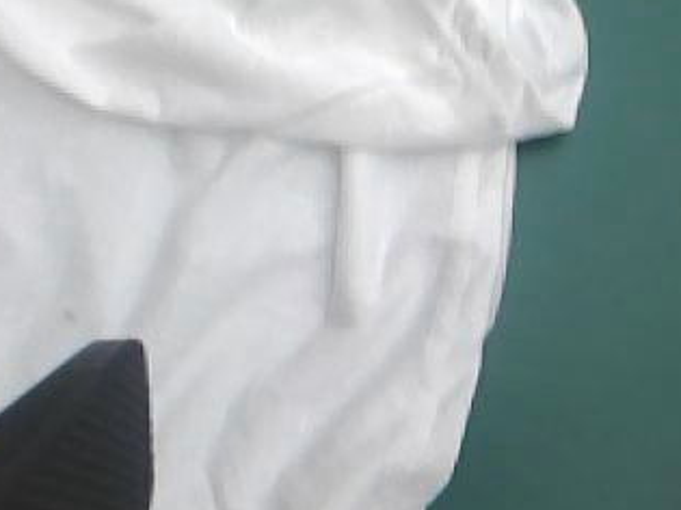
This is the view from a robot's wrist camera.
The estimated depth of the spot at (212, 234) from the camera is 0.389 meters.
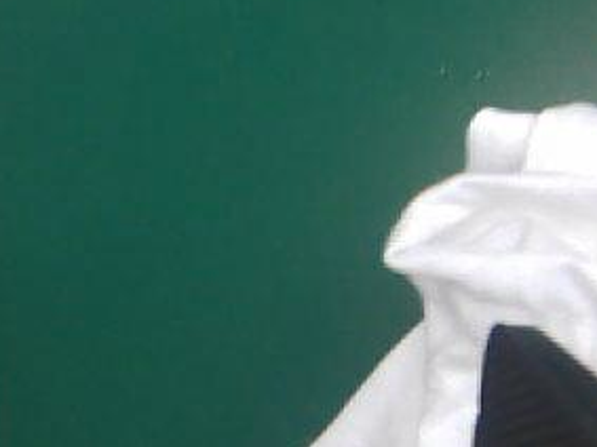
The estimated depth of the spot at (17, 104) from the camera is 0.490 meters.
